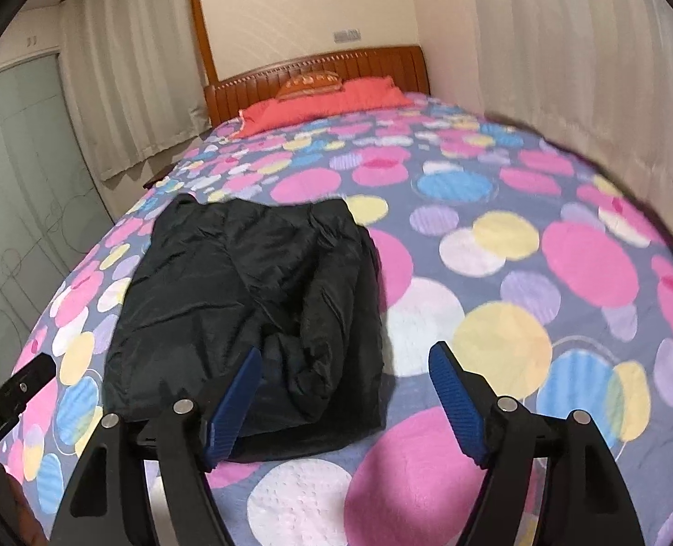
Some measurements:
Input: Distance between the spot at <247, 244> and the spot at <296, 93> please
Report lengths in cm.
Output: I'd say 133.9 cm.
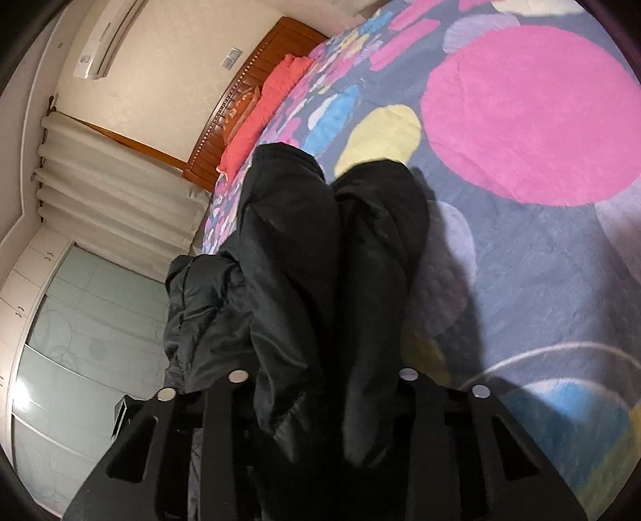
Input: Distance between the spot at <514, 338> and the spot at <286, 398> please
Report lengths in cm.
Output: I'd say 8.4 cm.
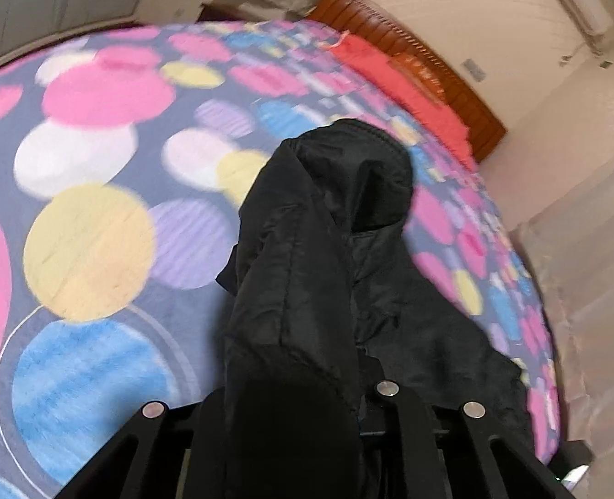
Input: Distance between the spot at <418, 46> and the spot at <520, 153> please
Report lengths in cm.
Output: I'd say 88.4 cm.
